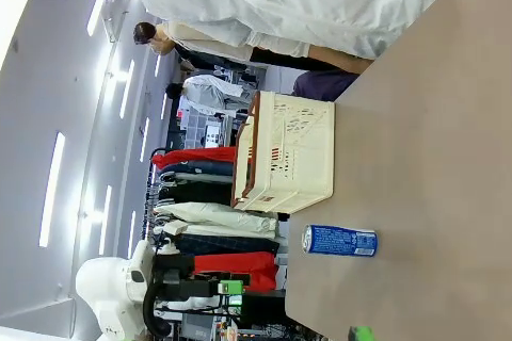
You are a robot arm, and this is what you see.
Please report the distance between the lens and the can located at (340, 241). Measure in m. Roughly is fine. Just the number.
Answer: 0.68
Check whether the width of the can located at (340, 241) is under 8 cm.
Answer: Yep
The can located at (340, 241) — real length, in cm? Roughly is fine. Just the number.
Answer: 14
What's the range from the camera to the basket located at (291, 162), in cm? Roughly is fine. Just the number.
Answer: 91
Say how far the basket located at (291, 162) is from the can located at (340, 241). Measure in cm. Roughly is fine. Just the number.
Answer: 30
